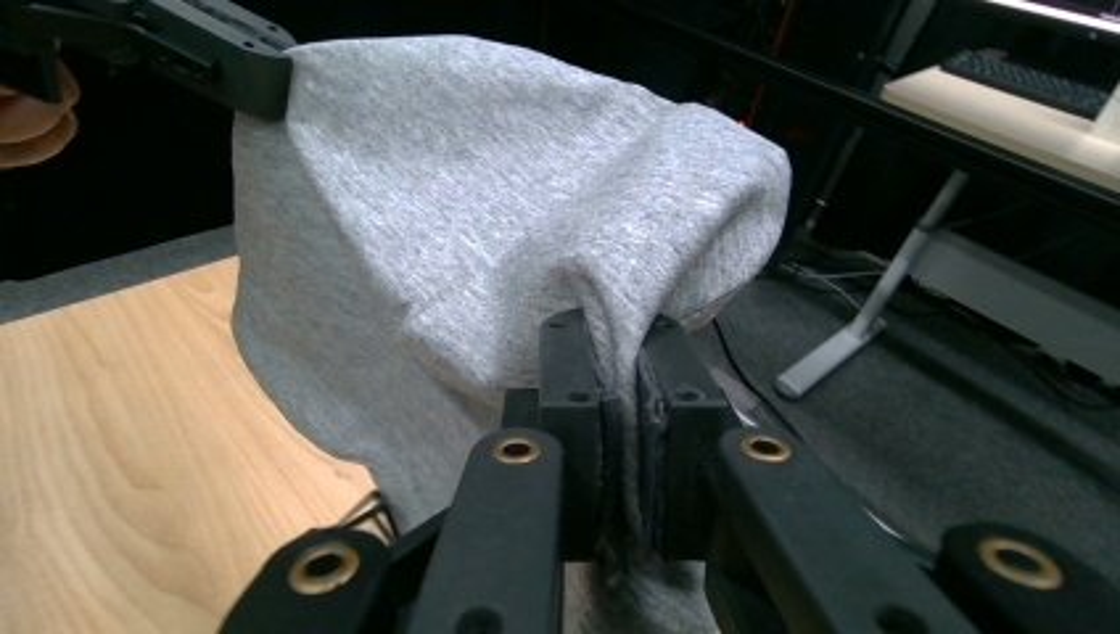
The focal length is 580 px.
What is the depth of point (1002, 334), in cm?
168.8
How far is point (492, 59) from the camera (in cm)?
18.1
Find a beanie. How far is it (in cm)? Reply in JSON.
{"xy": [463, 199], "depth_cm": 17.2}
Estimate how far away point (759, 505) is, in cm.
6.2
